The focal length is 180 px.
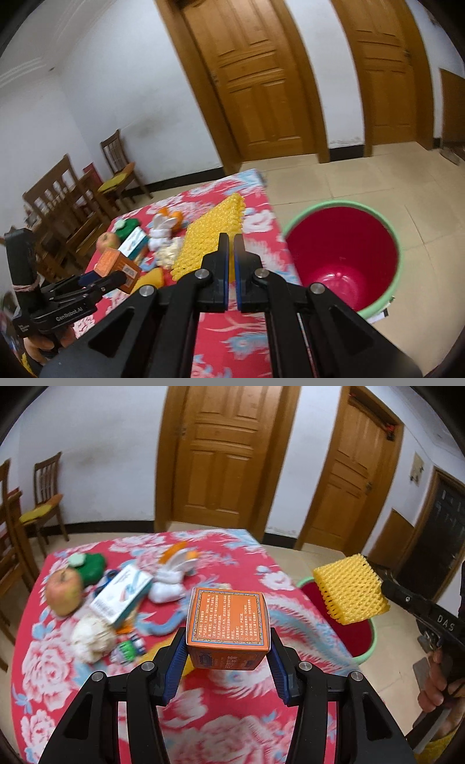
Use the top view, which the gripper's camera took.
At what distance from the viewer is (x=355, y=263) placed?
1.167ft

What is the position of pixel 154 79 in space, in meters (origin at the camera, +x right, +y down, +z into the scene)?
(-0.703, -1.041, 1.305)

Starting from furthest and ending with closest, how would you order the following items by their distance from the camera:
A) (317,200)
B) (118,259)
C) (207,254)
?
(317,200) > (118,259) > (207,254)

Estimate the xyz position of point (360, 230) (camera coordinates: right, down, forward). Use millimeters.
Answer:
(279, 82, 304)

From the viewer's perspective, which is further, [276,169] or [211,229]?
[276,169]

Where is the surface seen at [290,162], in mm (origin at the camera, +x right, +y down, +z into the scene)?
(565, -267, 1576)

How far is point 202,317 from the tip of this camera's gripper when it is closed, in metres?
0.169

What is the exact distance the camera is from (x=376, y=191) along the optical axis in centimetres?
90.5

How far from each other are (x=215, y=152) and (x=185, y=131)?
0.356 m

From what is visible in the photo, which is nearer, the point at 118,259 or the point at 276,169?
the point at 118,259

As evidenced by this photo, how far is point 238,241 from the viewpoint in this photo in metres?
0.113

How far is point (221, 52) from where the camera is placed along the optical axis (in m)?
1.274

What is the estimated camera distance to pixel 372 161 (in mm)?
1153

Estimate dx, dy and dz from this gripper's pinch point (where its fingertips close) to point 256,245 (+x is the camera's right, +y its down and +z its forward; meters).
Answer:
(0.044, 0.054, 0.161)

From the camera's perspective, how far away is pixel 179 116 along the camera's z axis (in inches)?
58.93

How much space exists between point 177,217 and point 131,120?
1.779 m

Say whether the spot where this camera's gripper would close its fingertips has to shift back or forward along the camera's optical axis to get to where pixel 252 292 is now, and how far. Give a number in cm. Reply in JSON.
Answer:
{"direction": "back", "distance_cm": 6.0}

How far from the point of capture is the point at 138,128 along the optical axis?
1.660 m

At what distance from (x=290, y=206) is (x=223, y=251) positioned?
1122 mm

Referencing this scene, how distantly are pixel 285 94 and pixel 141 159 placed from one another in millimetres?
1699

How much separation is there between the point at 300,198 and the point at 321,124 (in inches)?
25.04

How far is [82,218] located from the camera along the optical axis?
2.819 feet

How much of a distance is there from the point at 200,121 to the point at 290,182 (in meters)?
0.942

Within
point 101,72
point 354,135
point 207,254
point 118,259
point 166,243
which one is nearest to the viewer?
point 207,254

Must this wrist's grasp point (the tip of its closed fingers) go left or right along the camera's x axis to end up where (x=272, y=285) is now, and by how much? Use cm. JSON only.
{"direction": "right", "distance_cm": 1.7}

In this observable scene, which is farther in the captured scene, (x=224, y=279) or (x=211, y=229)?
(x=211, y=229)

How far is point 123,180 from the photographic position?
1.576 metres
